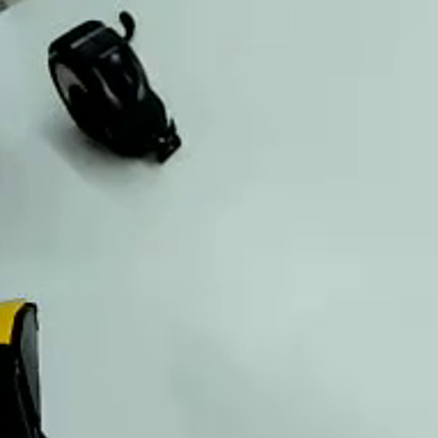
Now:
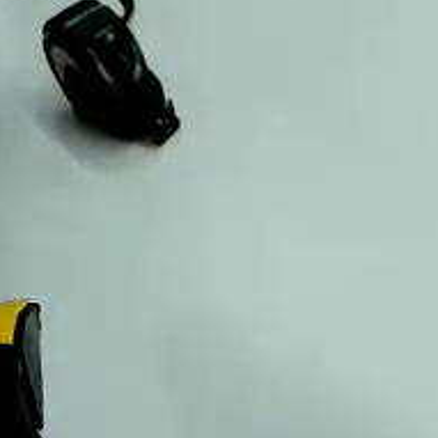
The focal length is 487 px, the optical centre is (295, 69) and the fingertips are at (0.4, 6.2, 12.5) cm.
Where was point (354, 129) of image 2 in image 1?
[350, 147]
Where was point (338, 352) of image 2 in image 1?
[335, 363]
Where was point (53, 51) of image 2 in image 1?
[59, 71]
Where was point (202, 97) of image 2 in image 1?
[205, 114]
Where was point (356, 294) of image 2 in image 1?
[352, 307]
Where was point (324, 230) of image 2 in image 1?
[321, 244]
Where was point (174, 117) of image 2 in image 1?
[175, 136]
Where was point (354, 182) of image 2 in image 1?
[350, 198]
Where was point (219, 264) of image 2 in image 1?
[220, 277]
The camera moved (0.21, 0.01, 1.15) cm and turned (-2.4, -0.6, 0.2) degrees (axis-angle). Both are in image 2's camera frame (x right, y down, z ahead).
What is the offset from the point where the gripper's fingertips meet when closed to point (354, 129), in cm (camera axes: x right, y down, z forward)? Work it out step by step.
In image 1: (350, 147)
Lens distortion: small
With the camera's turn undone = (350, 147) rotated by (2.4, 0.6, -0.2) degrees = (355, 126)
Shift in y = 126 - 129 = -3 px, too small to triangulate
Depth ≈ 31.0 cm
Right of the camera = (x - centre x) · depth / focal length = (354 - 295) · 31.0 / 487 = 3.8 cm
Down from the camera = (y - centre y) · depth / focal length = (129 - 69) · 31.0 / 487 = 3.8 cm
Offset = (right, down, depth) - fingertips = (3.8, 3.8, 31.0) - (0.4, 6.2, 12.5) = (3.4, -2.4, 18.5) cm
Would closing now pinch that exact spot? no
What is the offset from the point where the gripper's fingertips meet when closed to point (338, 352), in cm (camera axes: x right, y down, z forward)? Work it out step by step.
In image 1: (335, 363)
Lens distortion: too large to triangulate
Depth ≈ 19.1 cm
Right of the camera ≈ 1.9 cm
Down from the camera ≈ 12.6 cm
Offset = (right, down, depth) - fingertips = (1.9, 12.6, 19.1) - (0.4, 6.2, 12.5) = (1.5, 6.4, 6.6) cm
Would closing now pinch that exact spot? no
